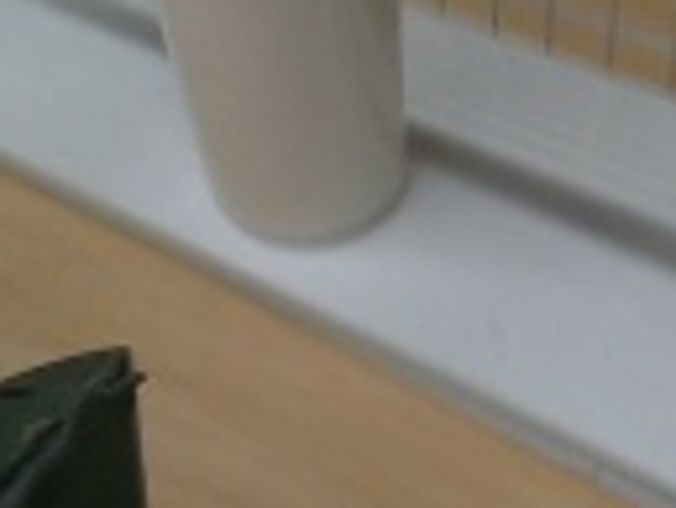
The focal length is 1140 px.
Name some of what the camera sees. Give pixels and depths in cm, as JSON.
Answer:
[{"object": "beige cup", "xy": [275, 28], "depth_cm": 30.8}]

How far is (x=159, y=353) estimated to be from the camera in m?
0.364

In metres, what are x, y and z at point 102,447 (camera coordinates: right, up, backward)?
(-0.018, -0.015, -0.090)

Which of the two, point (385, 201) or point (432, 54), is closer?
point (385, 201)

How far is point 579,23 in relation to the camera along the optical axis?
0.470 meters

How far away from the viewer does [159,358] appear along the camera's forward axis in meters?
0.362

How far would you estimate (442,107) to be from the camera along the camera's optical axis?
1.356ft

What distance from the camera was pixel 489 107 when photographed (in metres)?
0.411

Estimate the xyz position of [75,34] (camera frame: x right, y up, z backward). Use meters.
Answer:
(-0.101, 0.087, -0.474)

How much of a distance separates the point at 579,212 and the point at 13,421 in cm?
29.9

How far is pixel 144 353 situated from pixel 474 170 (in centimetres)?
12.4

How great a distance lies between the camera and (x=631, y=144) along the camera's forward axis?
0.388 meters

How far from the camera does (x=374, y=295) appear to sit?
1.144 feet

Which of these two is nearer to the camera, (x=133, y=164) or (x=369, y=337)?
(x=369, y=337)

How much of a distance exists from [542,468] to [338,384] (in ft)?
0.224

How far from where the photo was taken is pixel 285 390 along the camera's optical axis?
1.139 ft

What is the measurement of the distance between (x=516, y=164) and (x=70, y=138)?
0.159 m

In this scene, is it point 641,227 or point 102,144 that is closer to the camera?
point 641,227
